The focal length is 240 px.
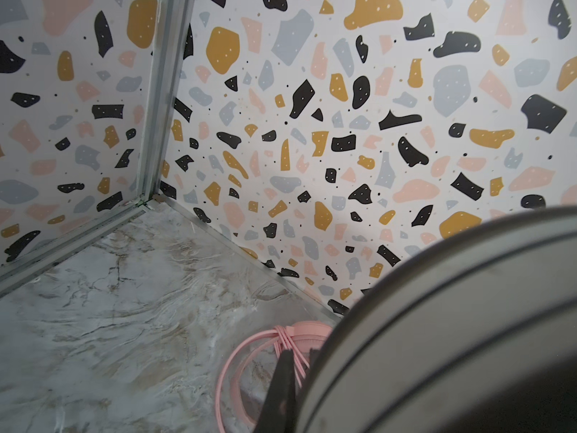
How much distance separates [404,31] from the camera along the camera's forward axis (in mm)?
335

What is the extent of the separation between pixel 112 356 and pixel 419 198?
532mm

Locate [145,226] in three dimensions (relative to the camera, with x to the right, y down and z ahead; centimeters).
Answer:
(-28.6, 2.1, 51.3)

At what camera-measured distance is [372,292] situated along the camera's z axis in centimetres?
5.3

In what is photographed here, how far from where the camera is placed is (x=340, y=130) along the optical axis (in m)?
0.418

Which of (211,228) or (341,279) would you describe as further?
(211,228)

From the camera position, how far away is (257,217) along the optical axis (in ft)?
1.829

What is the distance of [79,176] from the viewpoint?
0.442 m

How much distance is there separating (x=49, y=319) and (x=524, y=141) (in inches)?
28.12

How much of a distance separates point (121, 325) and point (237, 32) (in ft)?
1.511

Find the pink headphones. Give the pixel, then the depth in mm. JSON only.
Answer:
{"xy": [301, 333], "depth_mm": 410}

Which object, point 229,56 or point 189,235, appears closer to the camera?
point 229,56

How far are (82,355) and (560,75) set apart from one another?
0.720 metres

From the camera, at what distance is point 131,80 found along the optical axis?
1.406 ft

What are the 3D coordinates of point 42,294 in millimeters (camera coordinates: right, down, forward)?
(-346, 104, 365)

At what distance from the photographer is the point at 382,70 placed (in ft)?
1.187

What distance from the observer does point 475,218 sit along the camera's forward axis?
408 mm

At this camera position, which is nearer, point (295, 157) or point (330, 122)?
point (330, 122)
